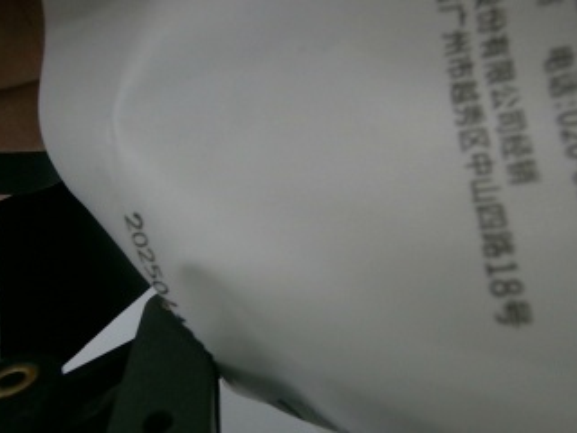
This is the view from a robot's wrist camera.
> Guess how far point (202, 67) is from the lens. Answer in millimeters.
69 millimeters
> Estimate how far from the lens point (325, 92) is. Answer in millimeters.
60 millimeters
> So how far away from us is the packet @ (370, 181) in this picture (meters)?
0.057 meters
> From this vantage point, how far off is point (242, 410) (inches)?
8.2 inches
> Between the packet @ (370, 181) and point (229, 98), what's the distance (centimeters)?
2.8 centimeters
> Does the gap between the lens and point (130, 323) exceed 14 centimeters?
yes
